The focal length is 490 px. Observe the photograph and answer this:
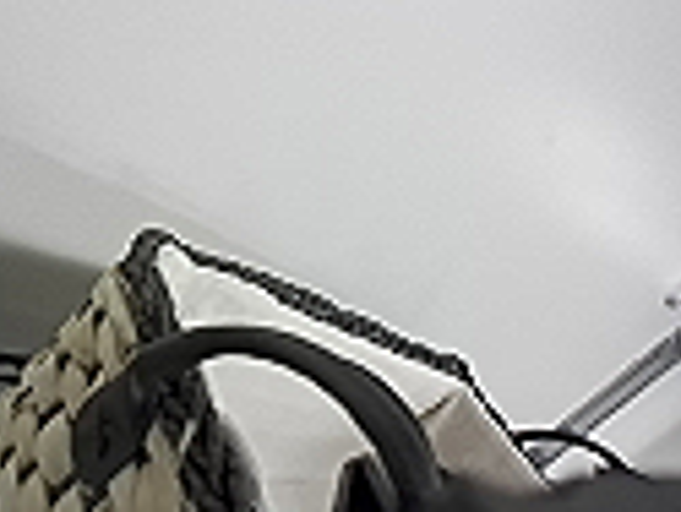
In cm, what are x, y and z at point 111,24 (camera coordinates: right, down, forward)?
(-13.7, -13.9, 28.3)

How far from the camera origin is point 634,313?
1.15 m

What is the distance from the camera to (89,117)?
0.31 m

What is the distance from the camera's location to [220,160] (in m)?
0.38

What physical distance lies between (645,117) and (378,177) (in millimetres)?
393

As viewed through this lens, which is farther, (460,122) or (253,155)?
(460,122)

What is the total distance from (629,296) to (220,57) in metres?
1.02

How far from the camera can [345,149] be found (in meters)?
0.44

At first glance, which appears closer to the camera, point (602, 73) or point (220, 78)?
point (220, 78)

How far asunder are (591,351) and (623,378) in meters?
0.48

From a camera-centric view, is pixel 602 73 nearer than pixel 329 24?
No

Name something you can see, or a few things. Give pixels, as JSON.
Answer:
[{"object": "basket", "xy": [46, 438]}]

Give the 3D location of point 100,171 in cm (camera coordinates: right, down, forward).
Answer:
(-16.9, -6.0, 33.1)

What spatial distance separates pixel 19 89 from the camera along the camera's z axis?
0.898ft

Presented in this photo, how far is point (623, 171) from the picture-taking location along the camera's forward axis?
0.71 metres

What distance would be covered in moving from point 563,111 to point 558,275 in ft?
1.12

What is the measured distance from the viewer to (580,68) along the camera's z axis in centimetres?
52.5

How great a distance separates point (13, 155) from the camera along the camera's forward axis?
292 millimetres
